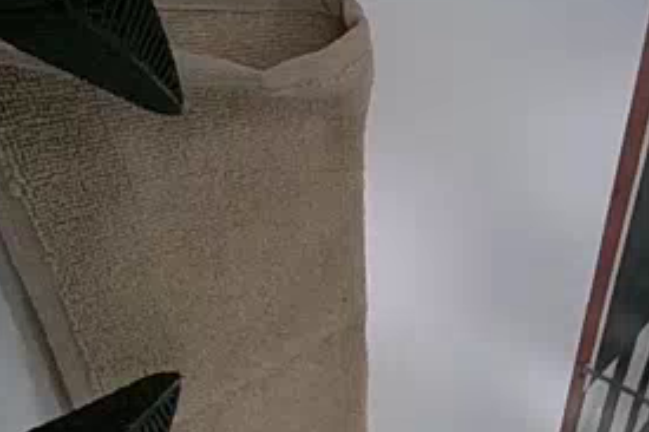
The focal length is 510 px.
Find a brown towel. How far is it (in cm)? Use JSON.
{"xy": [180, 220], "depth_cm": 22.5}
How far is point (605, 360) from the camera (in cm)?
388.1
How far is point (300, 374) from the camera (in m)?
0.313
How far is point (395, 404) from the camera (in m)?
0.412
